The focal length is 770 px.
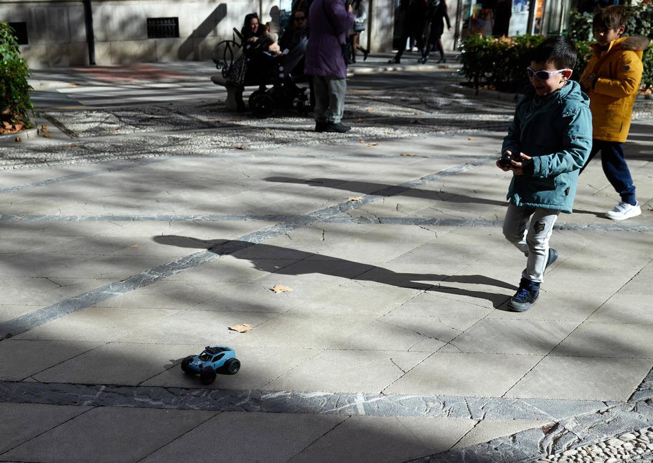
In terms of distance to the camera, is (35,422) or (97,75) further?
(97,75)

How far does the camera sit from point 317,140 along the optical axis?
32.3 ft

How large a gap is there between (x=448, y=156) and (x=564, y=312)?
454 cm

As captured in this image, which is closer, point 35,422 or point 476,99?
point 35,422

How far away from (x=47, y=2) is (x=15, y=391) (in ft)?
54.3

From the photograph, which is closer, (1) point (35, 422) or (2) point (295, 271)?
(1) point (35, 422)

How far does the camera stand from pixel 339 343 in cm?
411

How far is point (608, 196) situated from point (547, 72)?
10.9 feet

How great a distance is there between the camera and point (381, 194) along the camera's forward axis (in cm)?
718

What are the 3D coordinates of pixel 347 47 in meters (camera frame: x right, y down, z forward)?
(0.27, -2.36, 9.86)

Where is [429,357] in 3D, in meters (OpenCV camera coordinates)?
(0.53, 0.65, 3.96)

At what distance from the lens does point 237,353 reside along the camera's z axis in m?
3.99

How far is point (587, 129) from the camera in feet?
13.9

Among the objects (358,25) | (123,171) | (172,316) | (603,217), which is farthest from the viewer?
(358,25)

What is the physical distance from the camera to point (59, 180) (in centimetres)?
766

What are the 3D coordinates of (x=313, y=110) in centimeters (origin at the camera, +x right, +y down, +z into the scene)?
(-21, -187, 1191)

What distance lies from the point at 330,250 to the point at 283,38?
6.43 m

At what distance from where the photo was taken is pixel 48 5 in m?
18.1

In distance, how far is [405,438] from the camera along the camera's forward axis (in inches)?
128

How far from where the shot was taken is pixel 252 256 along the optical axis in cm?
550

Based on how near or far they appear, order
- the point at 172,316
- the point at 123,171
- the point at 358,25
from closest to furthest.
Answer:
1. the point at 172,316
2. the point at 123,171
3. the point at 358,25

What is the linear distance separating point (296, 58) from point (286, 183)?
379cm

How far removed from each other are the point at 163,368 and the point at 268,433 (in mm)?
815
